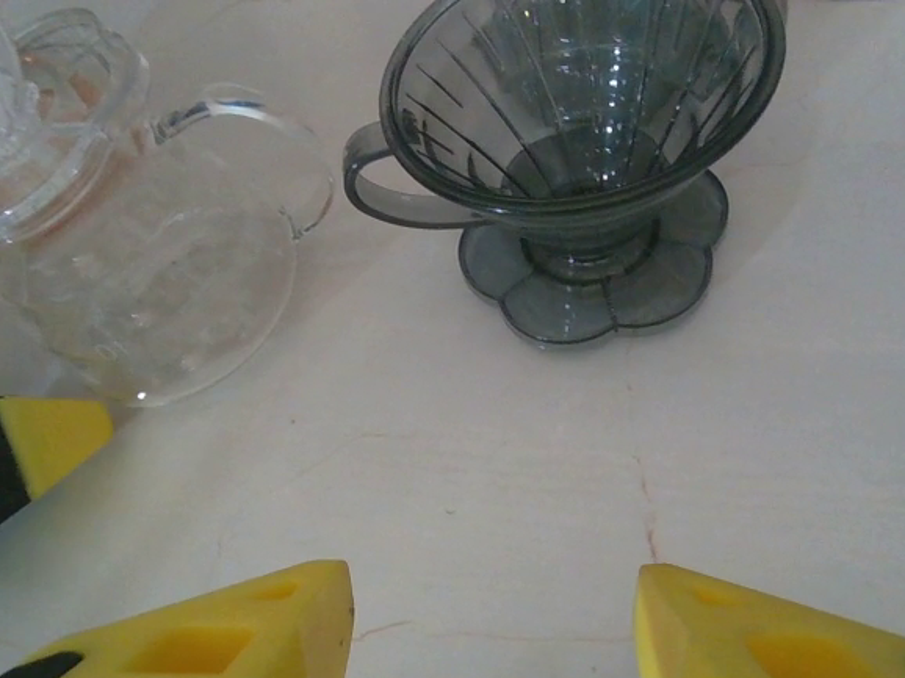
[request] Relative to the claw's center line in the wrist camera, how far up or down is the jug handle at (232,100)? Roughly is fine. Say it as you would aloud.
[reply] Up by six centimetres
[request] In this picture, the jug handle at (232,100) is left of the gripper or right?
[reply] Left
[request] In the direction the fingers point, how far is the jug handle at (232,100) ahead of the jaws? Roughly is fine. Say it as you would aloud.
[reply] Twenty-nine centimetres
